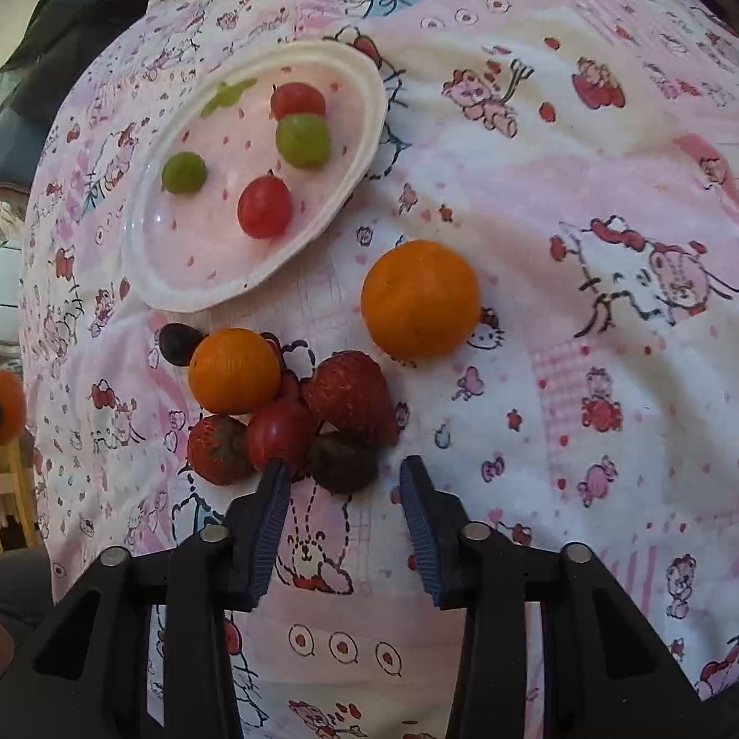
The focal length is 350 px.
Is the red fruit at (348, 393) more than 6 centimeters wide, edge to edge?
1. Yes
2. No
2
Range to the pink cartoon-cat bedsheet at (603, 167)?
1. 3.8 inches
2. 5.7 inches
1
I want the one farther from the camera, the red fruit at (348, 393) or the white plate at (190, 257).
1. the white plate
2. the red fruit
1
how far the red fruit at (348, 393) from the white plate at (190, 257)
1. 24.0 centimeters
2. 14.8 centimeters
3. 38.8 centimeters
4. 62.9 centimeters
2
